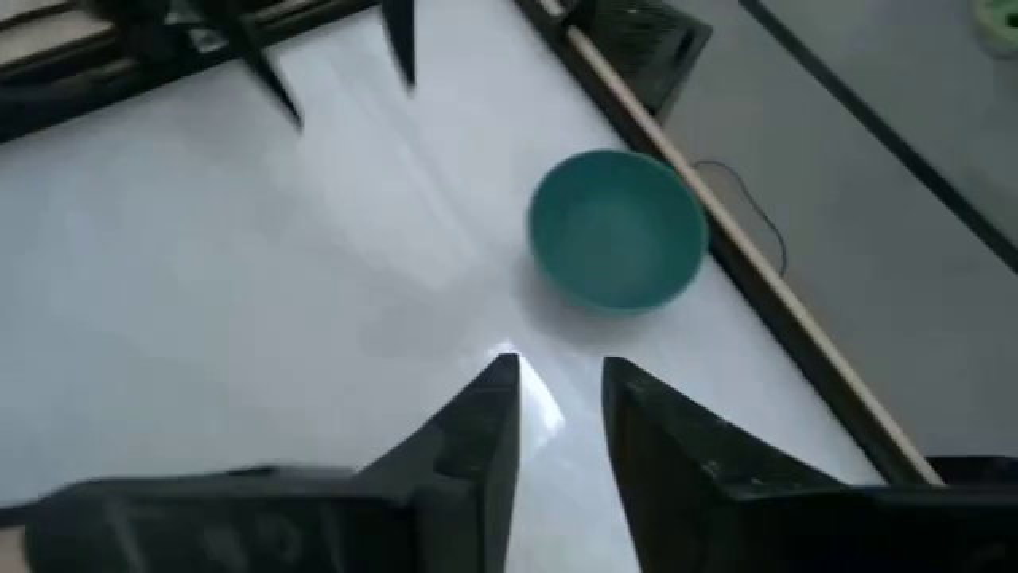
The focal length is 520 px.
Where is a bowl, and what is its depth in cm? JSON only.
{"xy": [617, 226], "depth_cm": 49.6}
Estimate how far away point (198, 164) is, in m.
0.52
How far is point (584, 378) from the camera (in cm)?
46.3
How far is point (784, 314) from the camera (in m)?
0.48
